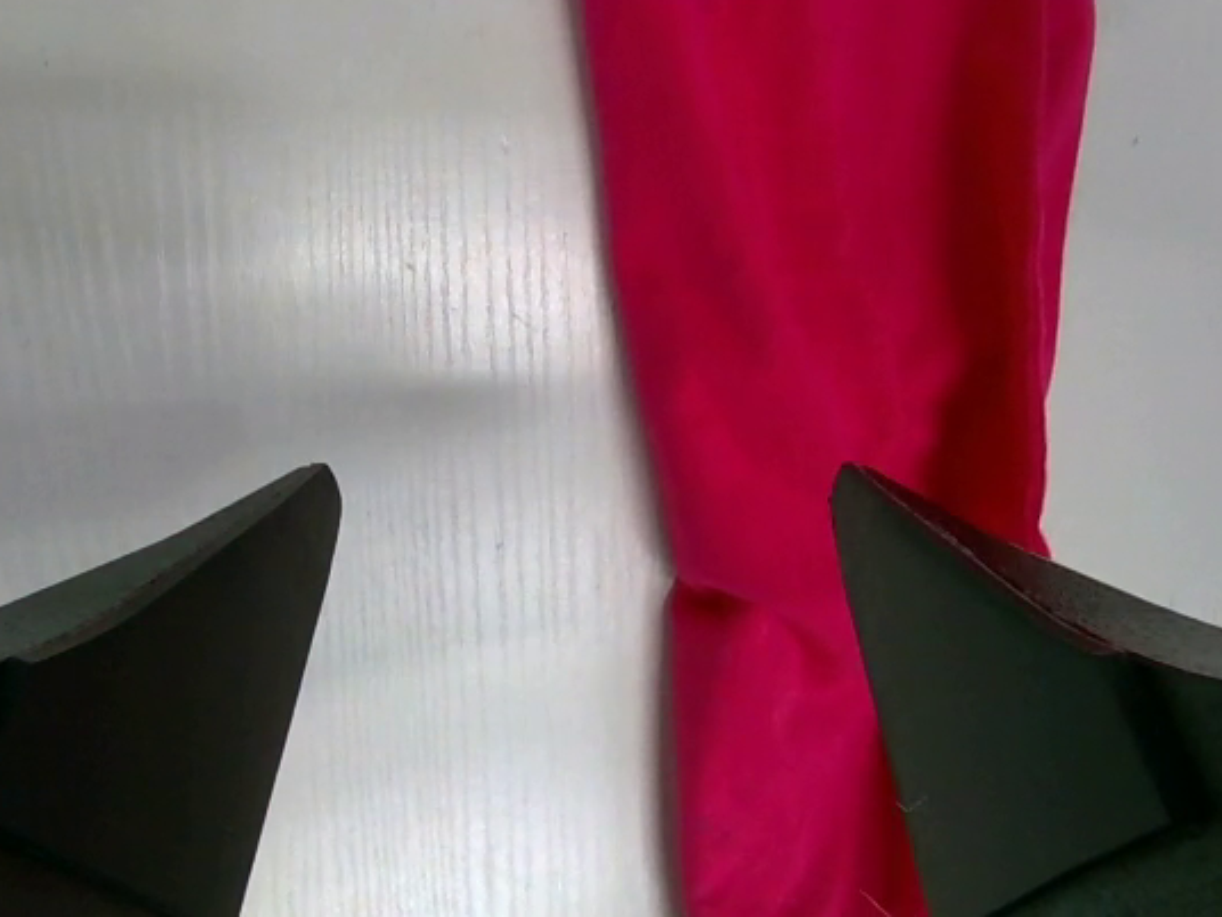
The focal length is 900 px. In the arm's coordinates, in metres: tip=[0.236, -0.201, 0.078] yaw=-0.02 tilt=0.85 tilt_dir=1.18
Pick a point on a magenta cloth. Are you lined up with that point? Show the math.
Magenta cloth: pixel (837, 14)
Going straight down, the gripper lands at: (474, 424)
Error right in the image ≈ 0.096 m
Error up in the image ≈ 0.103 m
Image right, in the arm's axes = (cos(yaw), sin(yaw)) = (cos(-0.02), sin(-0.02)) = (1.000, -0.020)
Image up, in the arm's axes = (-sin(yaw), cos(yaw)) = (0.020, 1.000)
Move = error right · image right + error up · image up = 0.096 · (1.000, -0.020) + 0.103 · (0.020, 1.000) = (0.098, 0.101) m
Target = tip + move = (0.236, -0.201) + (0.098, 0.101) = (0.334, -0.100) m
Length of the move = √(0.098² + 0.101²) = 0.141 m
Lined up (within 0.02 m)? 0.141 ≥ 0.02, so no
